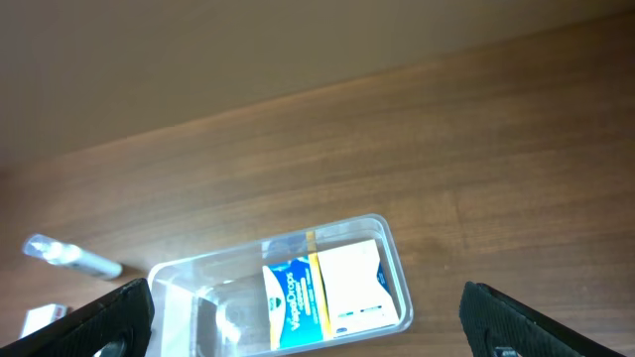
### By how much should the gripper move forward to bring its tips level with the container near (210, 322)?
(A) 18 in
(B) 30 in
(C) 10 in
(C) 10 in

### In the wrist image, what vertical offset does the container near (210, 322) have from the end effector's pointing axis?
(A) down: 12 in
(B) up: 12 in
(A) down: 12 in

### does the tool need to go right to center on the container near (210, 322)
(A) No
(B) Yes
(A) No

